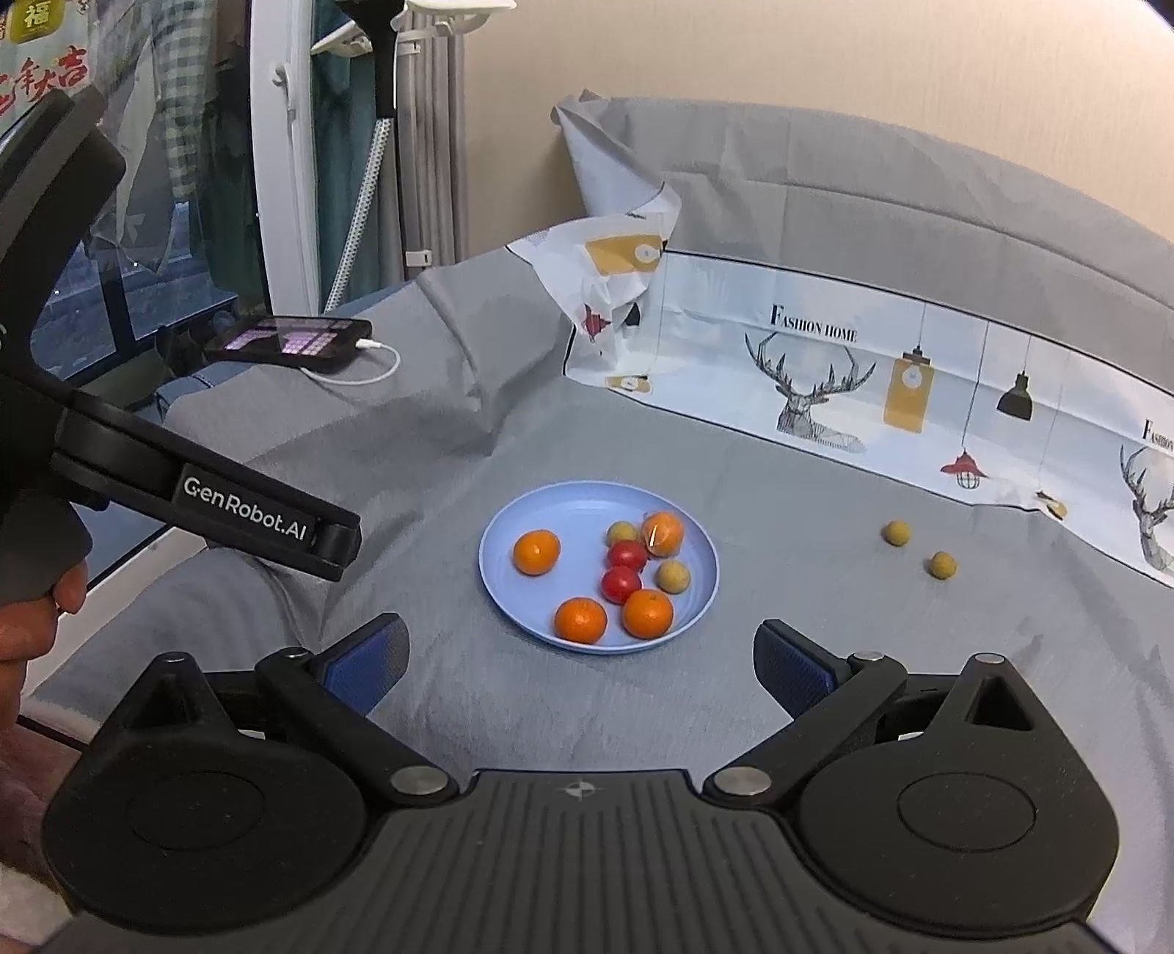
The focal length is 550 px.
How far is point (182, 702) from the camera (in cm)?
7.1
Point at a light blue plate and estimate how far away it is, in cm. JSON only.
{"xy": [577, 511], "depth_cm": 50.6}
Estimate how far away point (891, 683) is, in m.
0.078
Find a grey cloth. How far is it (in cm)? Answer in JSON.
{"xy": [478, 419], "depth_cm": 54.0}
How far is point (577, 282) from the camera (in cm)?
68.5
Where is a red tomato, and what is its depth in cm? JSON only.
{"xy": [621, 581], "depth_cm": 41.8}
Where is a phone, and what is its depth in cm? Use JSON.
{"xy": [263, 339], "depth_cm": 41.5}
